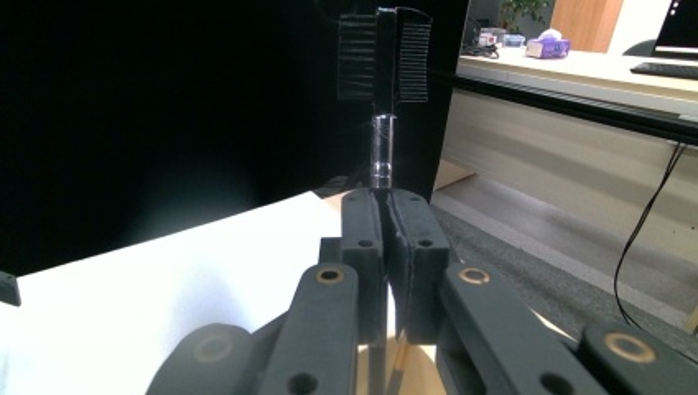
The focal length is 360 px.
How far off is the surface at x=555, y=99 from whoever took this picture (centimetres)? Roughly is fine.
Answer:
around 90 cm
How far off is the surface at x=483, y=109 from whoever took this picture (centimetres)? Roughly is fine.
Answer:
around 151 cm
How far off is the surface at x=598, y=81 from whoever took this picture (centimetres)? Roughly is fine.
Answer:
around 110 cm
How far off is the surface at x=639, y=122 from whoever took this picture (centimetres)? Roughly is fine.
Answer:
around 77 cm
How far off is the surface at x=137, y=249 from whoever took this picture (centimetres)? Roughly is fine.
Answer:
around 50 cm
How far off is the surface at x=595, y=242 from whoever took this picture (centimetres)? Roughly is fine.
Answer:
around 154 cm
